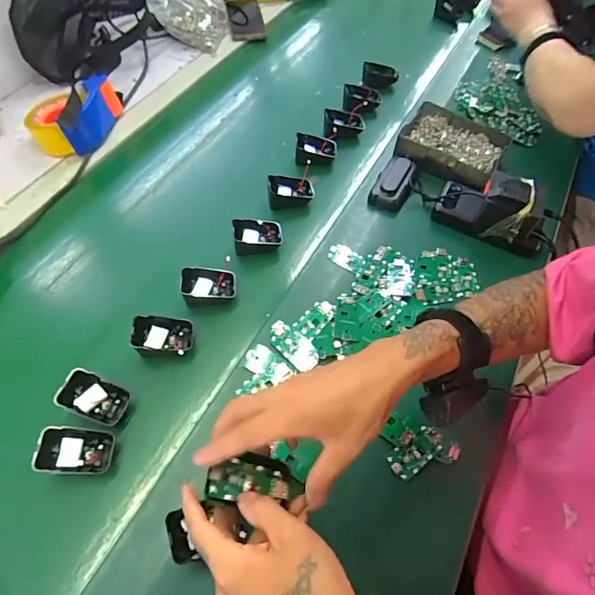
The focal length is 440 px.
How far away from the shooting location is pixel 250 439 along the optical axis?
1.070 ft

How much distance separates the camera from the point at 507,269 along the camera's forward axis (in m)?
0.618

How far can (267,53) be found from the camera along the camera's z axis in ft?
3.182

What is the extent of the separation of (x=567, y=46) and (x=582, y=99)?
0.093 meters

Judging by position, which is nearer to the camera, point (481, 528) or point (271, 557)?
point (271, 557)

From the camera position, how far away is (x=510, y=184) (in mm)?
597

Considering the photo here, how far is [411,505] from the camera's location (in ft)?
1.645

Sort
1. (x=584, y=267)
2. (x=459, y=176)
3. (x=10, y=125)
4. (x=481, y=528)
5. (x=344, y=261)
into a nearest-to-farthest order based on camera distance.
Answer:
(x=584, y=267) < (x=481, y=528) < (x=344, y=261) < (x=459, y=176) < (x=10, y=125)

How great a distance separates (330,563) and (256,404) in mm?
120

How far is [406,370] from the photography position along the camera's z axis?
0.341 metres

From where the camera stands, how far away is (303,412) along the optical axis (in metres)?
0.325

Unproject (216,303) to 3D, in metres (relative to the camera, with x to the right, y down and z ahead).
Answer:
(-0.103, 0.008, 0.562)

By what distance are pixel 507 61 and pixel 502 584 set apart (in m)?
0.963

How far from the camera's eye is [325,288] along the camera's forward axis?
0.585m

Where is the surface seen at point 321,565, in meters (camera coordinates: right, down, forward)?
(0.016, 0.178, 0.292)

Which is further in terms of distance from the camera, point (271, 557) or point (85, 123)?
point (85, 123)

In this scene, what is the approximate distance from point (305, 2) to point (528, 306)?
1.014 meters

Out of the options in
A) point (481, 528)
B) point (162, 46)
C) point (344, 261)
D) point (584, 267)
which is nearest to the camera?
point (584, 267)

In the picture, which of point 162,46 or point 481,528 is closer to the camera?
point 481,528

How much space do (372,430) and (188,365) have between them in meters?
0.279

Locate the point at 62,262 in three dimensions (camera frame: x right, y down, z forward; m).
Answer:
(-0.346, -0.051, 0.647)

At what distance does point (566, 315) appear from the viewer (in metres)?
0.394

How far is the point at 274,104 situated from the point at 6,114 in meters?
0.523
